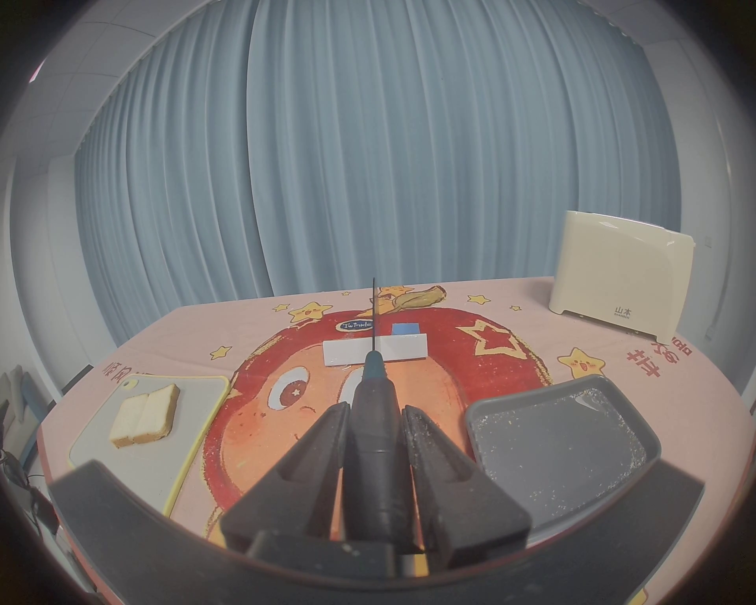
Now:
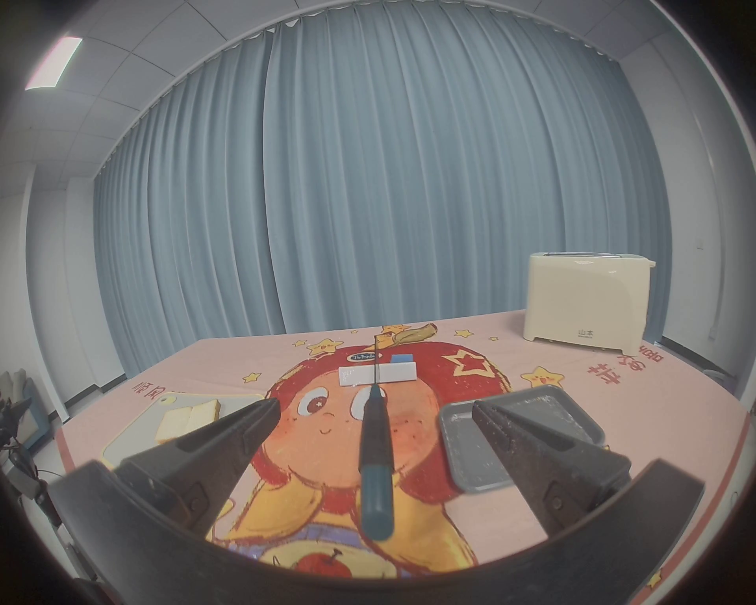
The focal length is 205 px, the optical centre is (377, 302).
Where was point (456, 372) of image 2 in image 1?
[478, 350]
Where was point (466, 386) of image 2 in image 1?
[493, 371]
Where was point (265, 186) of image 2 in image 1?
[248, 135]
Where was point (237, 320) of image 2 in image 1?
[222, 284]
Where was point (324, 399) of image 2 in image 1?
[303, 386]
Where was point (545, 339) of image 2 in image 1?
[576, 313]
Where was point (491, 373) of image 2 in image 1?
[522, 354]
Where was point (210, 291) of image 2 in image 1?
[194, 255]
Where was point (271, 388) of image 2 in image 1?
[239, 368]
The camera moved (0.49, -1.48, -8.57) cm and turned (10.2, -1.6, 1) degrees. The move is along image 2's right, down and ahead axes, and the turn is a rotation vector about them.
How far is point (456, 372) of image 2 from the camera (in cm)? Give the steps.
Match in image 1: (478, 350)
Lens distortion: small
Corrected for the turn = (478, 350) rotated by (-10.2, 1.6, -1) degrees = (493, 390)
Disparity in x = 493 - 456 = 37 px
Pixels from centre = 493 - 377 = 116 px
Depth = (focal length * move right - pixels from centre * move ahead) / disparity = (205 * 0.49 - 116 * (-8.57)) / 37 = (100.45 - (-994.12)) / 37 = 1094.57 / 37 = 29.6 cm
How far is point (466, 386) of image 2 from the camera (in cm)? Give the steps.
Match in image 1: (493, 371)
Lens distortion: too large to triangulate
Estimated depth ~ 25.7 cm
